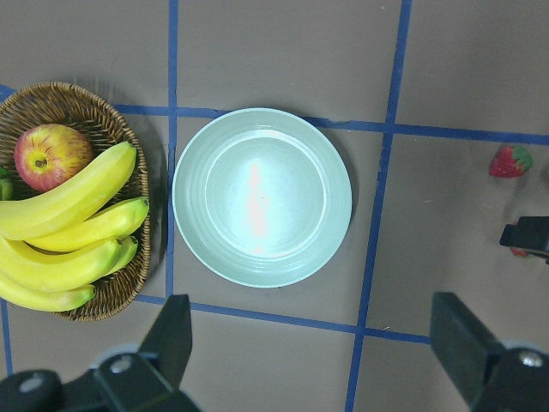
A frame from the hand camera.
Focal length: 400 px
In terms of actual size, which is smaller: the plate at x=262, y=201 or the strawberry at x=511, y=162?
the strawberry
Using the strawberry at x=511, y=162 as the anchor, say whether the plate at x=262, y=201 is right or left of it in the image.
left
